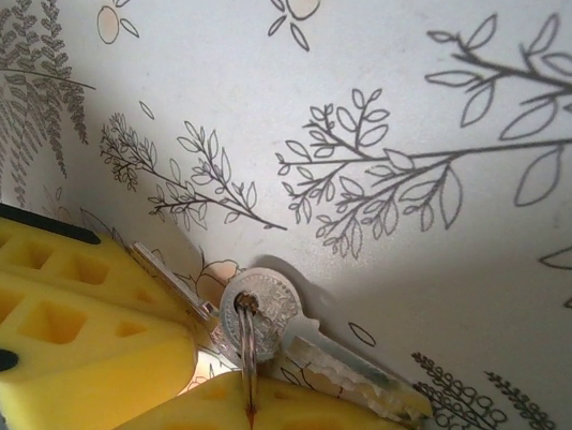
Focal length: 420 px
Operator: What's the fingertip-to-target distance if the target is the small silver key at (270, 302)? Use inches.
Robot: 1.0 in
